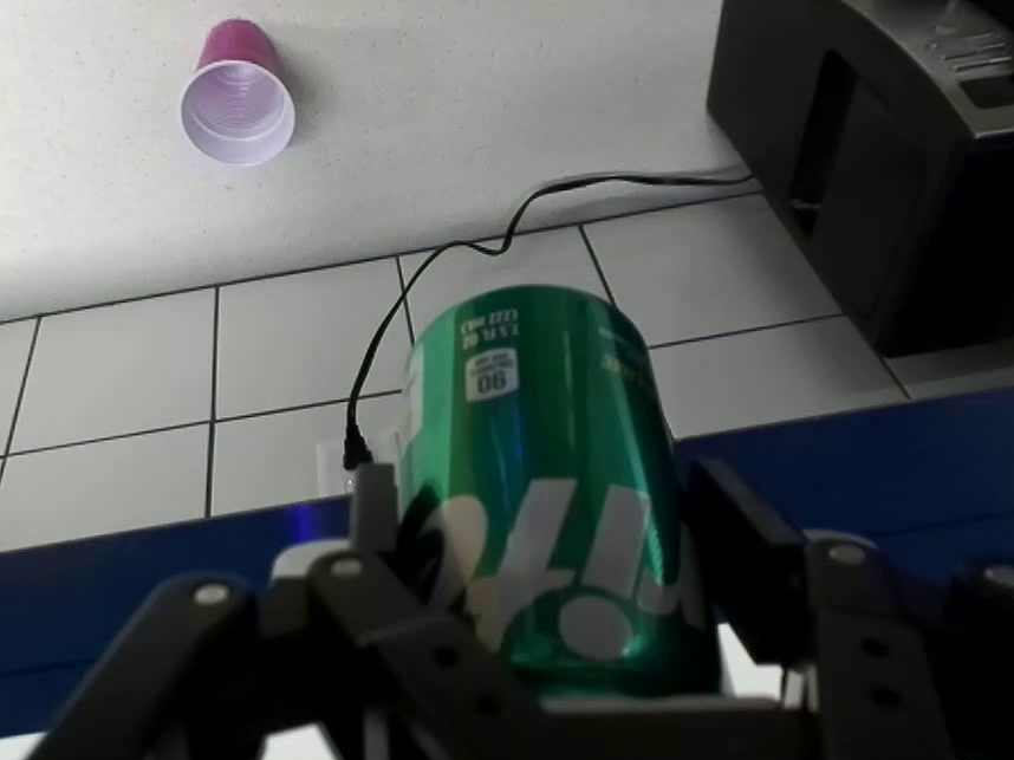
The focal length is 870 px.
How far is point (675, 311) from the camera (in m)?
0.843
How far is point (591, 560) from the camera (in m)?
0.132
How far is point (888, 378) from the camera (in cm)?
75.2
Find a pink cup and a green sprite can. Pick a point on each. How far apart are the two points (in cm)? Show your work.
Pink cup: at (239, 104), depth ~ 74.4 cm
Green sprite can: at (544, 539), depth ~ 13.5 cm
Gap across the image ~ 33.1 cm
Depth gap = 74.4 - 13.5 = 60.9 cm
Total distance = sqrt(gap across the image**2 + depth gap**2) = sqrt(33.1**2 + 60.9**2) = 69.3 cm
